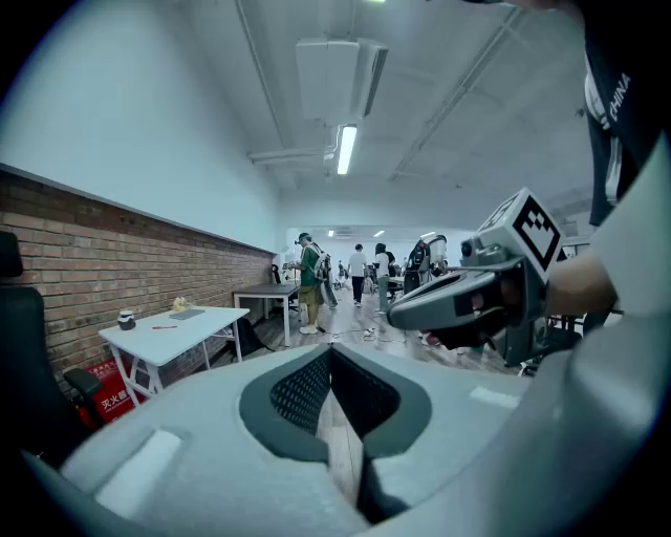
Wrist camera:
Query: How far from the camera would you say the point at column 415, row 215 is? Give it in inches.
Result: 151.3in
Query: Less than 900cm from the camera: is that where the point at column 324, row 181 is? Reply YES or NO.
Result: YES
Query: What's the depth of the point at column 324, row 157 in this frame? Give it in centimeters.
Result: 222.2cm
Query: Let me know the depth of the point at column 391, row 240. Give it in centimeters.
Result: 473.6cm
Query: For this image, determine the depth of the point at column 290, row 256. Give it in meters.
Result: 4.091m
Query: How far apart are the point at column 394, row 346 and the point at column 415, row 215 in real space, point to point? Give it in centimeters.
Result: 338.5cm
